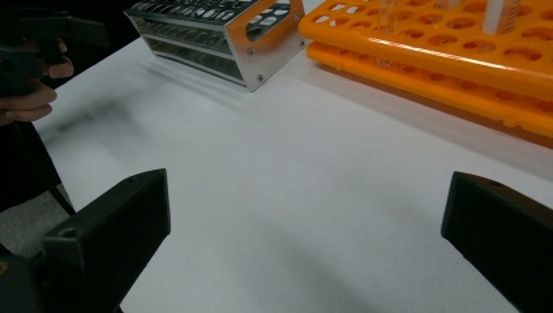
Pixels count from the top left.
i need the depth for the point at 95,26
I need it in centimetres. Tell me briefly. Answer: It's roughly 30.6 cm from the lens.
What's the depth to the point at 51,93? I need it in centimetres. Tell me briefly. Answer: Depth: 31.4 cm.
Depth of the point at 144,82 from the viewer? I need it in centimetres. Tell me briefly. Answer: Around 39.9 cm.
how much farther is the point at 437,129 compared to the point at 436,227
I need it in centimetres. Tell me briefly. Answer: By about 4.2 cm.
